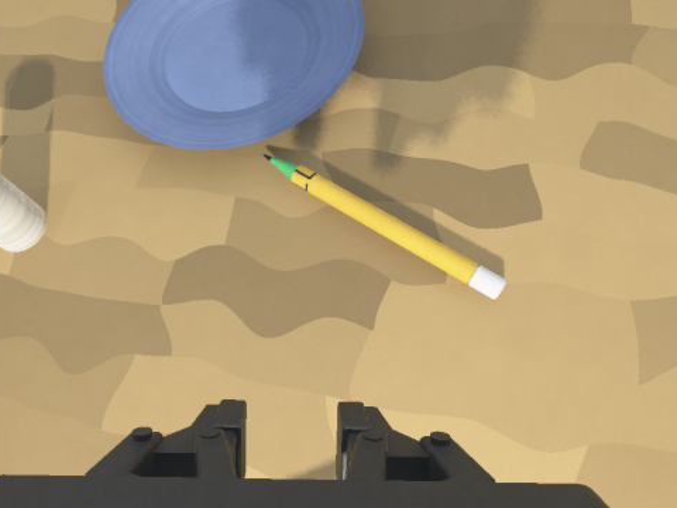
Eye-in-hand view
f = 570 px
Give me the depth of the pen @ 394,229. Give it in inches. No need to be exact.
11 inches.
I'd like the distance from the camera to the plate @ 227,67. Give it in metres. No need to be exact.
0.33 metres.
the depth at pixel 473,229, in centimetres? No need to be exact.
28 centimetres.
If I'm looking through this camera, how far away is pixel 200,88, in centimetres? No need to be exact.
33 centimetres.
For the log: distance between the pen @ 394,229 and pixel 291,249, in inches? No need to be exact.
2 inches.
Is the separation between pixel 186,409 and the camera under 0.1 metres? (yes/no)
No.
